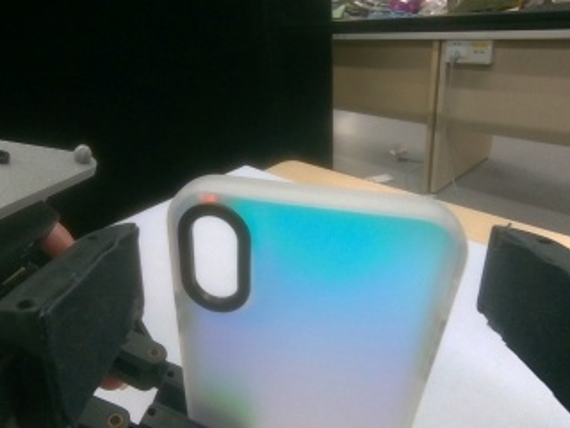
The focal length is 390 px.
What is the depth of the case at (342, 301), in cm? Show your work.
True size ≈ 5.9 cm
Edge pixels: (175, 301), (453, 301)
Size in pixels = 453 - 175 = 278 px
Distance from the camera = focal length × true size / size in pixels = 390 × 5.9 / 278 = 8.3 cm
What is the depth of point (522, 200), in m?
1.674
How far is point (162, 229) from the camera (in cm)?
48.9
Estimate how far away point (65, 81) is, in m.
0.894
